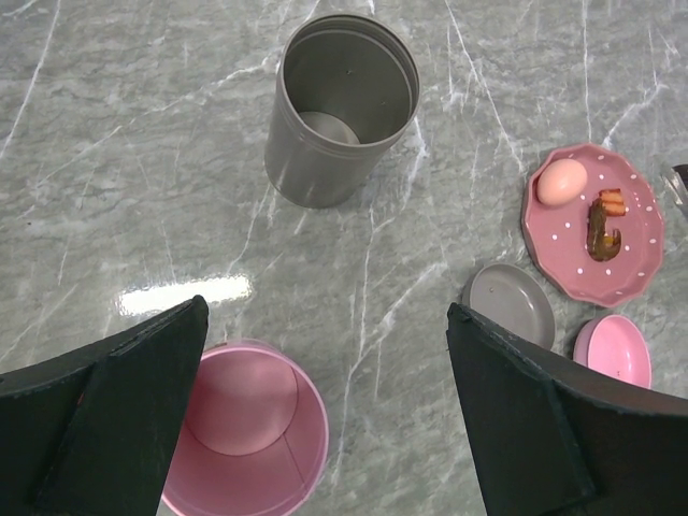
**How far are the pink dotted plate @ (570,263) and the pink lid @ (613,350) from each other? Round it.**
approx. 0.11 meters

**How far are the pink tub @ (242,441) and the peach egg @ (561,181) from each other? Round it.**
approx. 0.43 meters

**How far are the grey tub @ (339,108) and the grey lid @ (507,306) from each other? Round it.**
approx. 0.28 meters

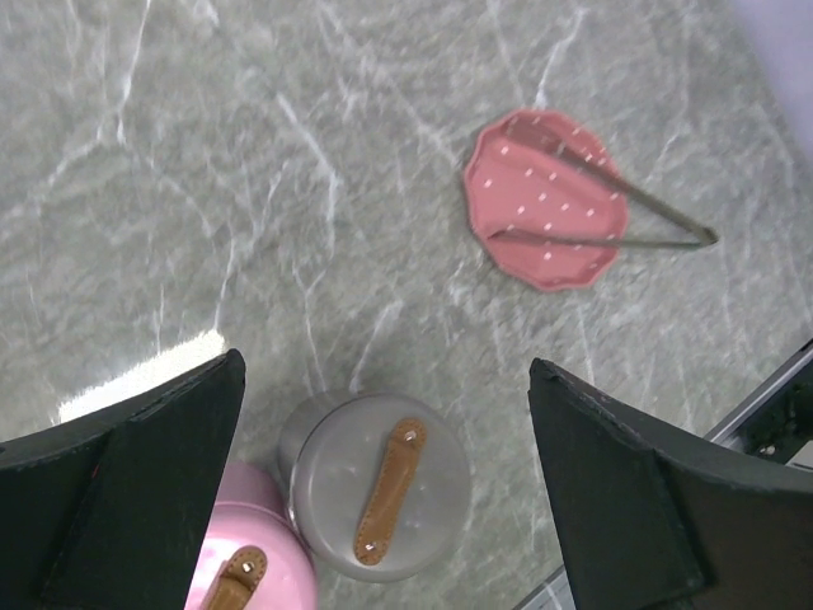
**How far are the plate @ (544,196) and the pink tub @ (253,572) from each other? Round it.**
approx. 0.44 meters

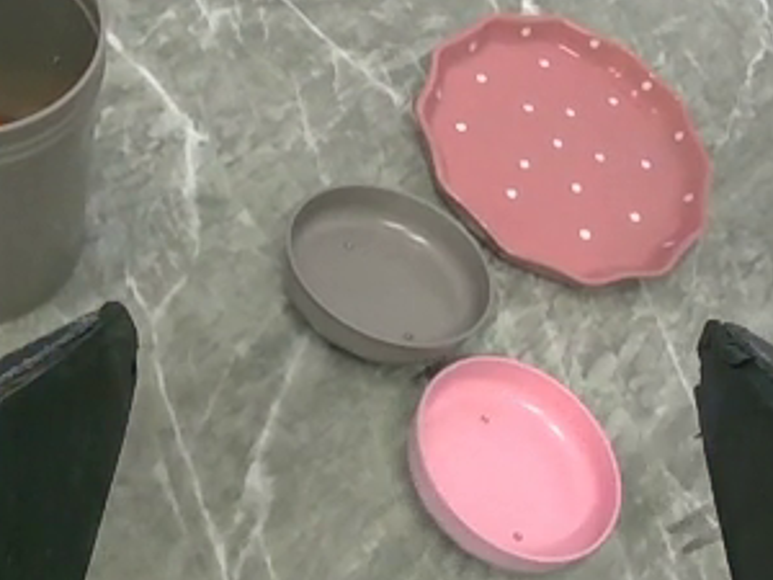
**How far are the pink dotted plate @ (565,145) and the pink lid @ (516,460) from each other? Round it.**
approx. 0.21 meters

